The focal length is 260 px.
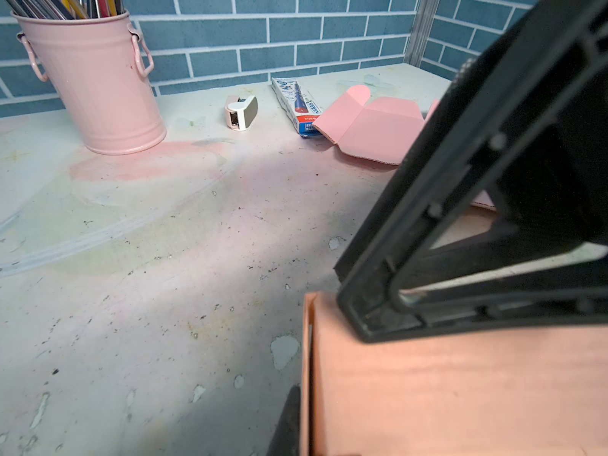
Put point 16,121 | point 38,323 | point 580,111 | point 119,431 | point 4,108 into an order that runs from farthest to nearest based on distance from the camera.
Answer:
1. point 4,108
2. point 16,121
3. point 38,323
4. point 119,431
5. point 580,111

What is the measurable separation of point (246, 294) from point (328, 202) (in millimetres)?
130

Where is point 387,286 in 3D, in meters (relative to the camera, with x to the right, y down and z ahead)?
(0.021, 0.014, 0.063)

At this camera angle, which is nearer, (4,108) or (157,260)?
(157,260)

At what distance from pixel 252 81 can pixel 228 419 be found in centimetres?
57.2

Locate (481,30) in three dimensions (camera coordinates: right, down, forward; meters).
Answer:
(0.401, -0.413, 0.605)

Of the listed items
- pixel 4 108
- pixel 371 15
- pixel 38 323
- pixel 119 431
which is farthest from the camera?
pixel 371 15

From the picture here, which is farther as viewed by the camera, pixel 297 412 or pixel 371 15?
pixel 371 15

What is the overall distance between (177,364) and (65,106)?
304 millimetres

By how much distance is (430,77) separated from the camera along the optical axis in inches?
24.80

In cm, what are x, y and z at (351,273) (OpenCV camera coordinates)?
(1.2, 1.1, 6.5)

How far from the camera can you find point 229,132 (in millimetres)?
375

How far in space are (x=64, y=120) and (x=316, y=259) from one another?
16.14 inches

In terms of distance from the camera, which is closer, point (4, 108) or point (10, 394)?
point (10, 394)

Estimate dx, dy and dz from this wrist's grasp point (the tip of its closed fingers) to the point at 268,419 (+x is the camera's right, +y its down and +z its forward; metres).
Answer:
(-0.021, 0.043, 0.049)

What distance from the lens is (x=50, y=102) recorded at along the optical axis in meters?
0.414

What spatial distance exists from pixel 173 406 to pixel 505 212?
0.184 meters

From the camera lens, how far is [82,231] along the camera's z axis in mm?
233

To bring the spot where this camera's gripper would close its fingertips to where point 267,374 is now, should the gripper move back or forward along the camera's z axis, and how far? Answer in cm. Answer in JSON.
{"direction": "forward", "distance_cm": 6.5}

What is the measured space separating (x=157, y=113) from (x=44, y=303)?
0.785 ft

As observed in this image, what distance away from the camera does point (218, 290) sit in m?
0.196

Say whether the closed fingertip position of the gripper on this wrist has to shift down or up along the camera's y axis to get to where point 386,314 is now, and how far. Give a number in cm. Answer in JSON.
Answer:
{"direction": "up", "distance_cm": 3.7}

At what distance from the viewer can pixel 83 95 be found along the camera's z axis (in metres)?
0.279

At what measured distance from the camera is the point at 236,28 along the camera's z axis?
49.3cm

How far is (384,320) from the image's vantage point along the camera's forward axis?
0.215ft

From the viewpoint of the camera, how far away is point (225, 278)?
0.204 meters

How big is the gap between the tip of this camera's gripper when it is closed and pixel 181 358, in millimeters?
109
